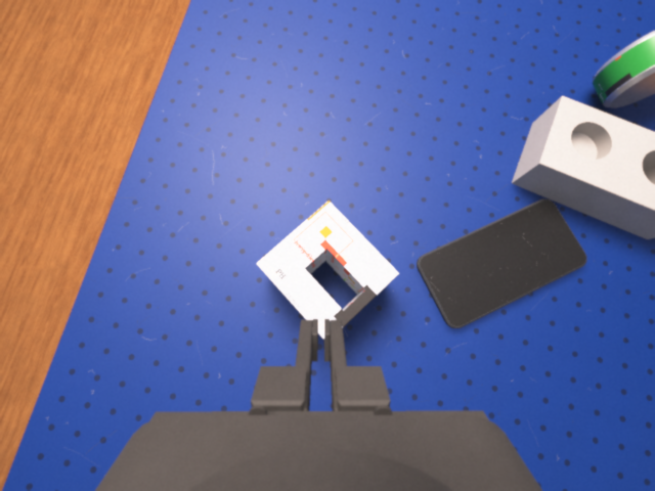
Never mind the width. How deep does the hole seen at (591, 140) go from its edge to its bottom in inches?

Approximately 0.7 in

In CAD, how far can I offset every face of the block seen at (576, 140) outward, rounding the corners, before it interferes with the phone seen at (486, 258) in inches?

Approximately 0.2 in

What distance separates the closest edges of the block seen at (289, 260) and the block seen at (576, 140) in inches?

Approximately 6.7 in

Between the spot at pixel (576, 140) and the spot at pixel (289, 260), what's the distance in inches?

Approximately 12.0 in

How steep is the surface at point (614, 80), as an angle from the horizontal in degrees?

Approximately 88 deg

